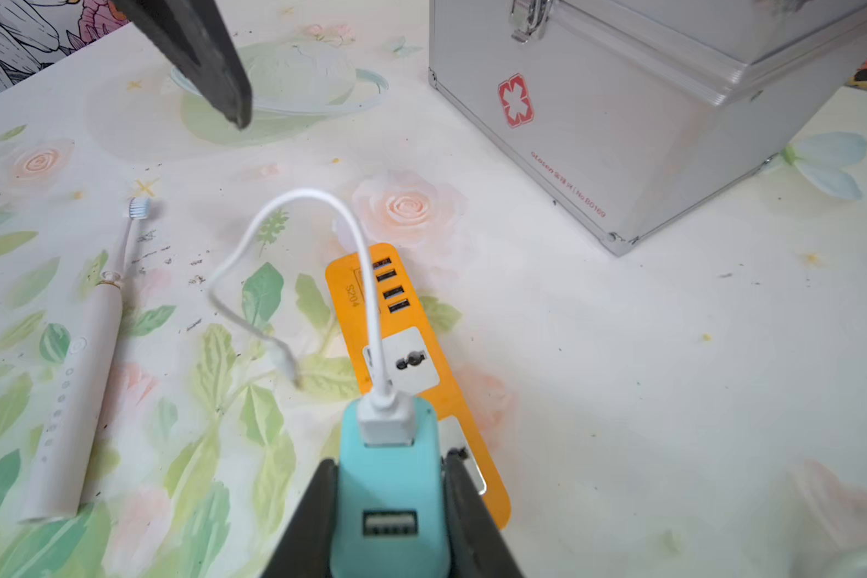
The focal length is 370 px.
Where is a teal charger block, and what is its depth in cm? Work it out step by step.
Location: (390, 531)
Edges: (338, 487), (442, 487)
Size in the image = 442 − 338 = 104 px
Physical size ≈ 2.2 cm
Distance = focal length × physical size / size in the image = 370 × 2.2 / 104 = 7.8 cm
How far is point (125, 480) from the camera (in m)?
0.208
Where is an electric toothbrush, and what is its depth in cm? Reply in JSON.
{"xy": [60, 462], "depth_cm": 20.2}
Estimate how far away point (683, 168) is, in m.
0.206
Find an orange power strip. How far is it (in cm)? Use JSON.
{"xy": [416, 361], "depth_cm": 19.7}
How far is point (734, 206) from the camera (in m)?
0.273
